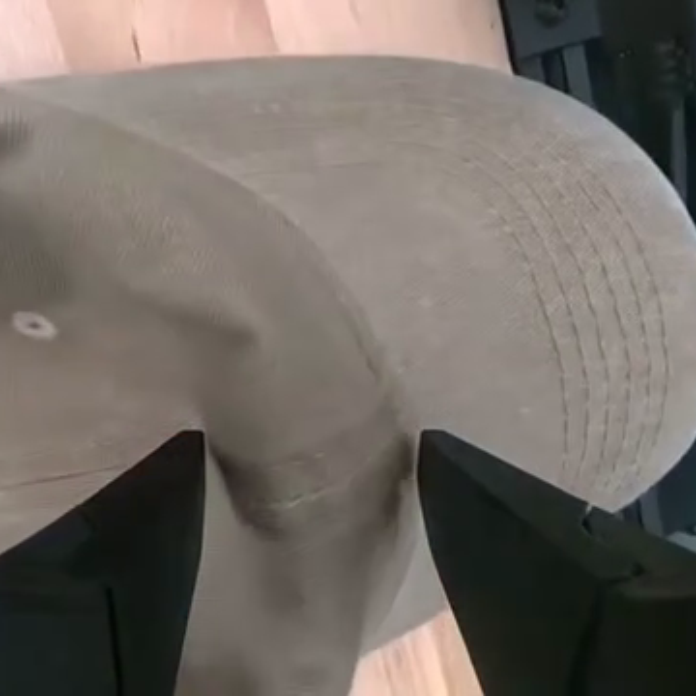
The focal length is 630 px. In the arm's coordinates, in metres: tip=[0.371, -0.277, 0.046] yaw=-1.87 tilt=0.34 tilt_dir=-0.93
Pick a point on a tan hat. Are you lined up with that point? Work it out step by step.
Tan hat: at (457, 287)
Spot straight below the gripper: (292, 443)
Offset right in the image ~ 0.045 m
Offset up in the image ~ 0.032 m
Image right, in the arm's axes = (cos(yaw), sin(yaw)) = (cos(-1.87), sin(-1.87)) = (-0.295, -0.956)
Image up, in the arm's axes = (-sin(yaw), cos(yaw)) = (0.956, -0.295)
Move = offset right * image right + offset up * image up = 0.045 * (-0.295, -0.956) + 0.032 * (0.956, -0.295) = (0.017, -0.052) m
New position = tip + move = (0.371, -0.277) + (0.017, -0.052) = (0.388, -0.329) m
Distance to move = sqrt(0.017**2 + (-0.052)**2) = 0.055 m
Lined up (within 0.02 m)? 0.055 >= 0.02, so no
